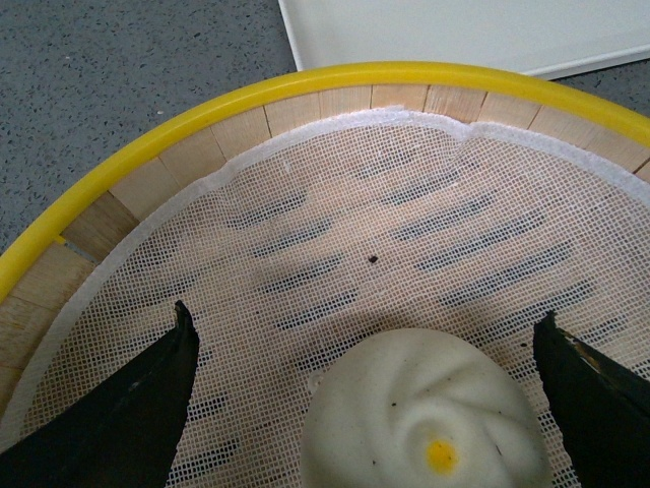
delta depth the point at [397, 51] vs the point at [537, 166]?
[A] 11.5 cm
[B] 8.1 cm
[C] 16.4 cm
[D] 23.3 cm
B
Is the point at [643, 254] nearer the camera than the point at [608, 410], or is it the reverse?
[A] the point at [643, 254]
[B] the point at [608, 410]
B
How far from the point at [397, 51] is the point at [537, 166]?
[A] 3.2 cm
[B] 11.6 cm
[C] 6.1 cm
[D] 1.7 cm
B
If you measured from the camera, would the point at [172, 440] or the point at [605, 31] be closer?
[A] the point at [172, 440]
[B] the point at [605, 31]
A
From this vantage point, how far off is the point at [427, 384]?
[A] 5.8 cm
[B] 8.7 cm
B
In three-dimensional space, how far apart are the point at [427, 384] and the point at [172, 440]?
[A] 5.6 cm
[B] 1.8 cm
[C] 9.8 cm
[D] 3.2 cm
A
